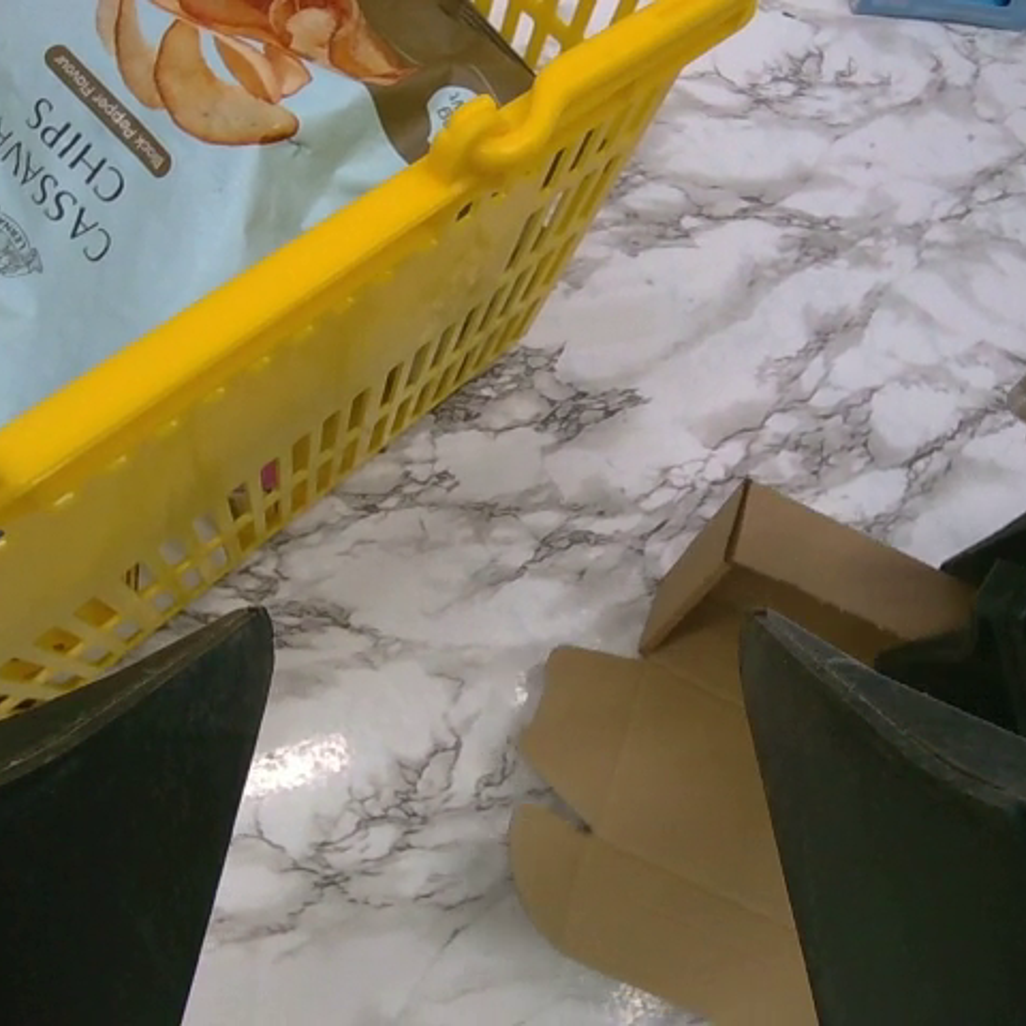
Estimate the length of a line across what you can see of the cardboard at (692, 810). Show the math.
Real size ≈ 22.0 cm
Edges: (629, 981), (806, 509)
Size in pixels = √((806 − 629)² + (981 − 509)²) = 504 px
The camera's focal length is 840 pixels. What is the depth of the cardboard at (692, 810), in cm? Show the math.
Distance from the camera = focal length × real size / size in pixels = 840 × 22.0 / 504 = 36.7 cm
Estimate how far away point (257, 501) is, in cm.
33.4
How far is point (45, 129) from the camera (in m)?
0.275
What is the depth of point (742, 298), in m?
0.520
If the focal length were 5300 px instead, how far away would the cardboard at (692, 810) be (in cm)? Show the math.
Distance from the camera = focal length × real size / size in pixels = 5300 × 22.0 / 504 = 231.3 cm
